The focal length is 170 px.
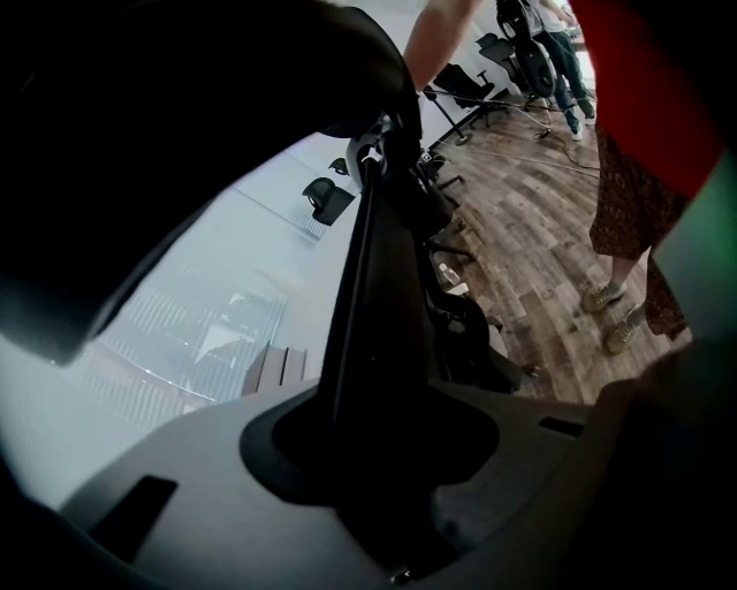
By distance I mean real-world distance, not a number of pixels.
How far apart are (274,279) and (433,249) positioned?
114.9 centimetres

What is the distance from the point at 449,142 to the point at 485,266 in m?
2.536

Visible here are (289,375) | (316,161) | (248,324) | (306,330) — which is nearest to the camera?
(289,375)

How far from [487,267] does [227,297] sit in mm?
1504

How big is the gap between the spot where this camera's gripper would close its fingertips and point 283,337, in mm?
603

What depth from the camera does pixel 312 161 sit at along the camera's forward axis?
1.824 metres

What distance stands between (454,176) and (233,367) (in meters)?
2.533

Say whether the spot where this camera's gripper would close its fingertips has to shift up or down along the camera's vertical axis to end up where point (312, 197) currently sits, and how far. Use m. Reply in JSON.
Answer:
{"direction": "up", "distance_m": 0.656}

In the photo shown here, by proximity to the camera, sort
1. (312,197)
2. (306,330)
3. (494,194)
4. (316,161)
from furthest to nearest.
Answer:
(316,161) → (494,194) → (312,197) → (306,330)

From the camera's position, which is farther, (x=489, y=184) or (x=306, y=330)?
(x=489, y=184)

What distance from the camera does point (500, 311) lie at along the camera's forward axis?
0.874m

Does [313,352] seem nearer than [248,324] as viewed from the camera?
Yes

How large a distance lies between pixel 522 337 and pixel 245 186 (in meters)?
1.963

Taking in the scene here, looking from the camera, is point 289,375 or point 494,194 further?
point 494,194

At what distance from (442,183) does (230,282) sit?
213.1 centimetres

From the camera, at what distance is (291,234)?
1.063 meters

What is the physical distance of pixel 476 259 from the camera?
3.701ft

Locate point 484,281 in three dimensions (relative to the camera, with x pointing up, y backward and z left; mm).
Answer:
(74, -1020, -761)

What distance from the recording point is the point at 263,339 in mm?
683

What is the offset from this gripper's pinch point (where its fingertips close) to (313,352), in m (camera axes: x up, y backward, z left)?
(-0.081, -0.265, 0.132)

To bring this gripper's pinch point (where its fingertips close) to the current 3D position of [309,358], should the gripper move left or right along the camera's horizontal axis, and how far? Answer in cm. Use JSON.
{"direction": "left", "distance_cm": 14.4}

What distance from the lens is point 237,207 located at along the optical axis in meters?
0.866

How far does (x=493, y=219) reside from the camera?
1.119 metres

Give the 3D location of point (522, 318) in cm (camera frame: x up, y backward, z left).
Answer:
(-14.0, -76.2, -83.8)

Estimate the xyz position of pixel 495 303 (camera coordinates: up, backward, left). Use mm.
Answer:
(-65, -912, -767)

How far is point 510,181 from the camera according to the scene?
1086 millimetres

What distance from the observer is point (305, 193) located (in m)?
0.990
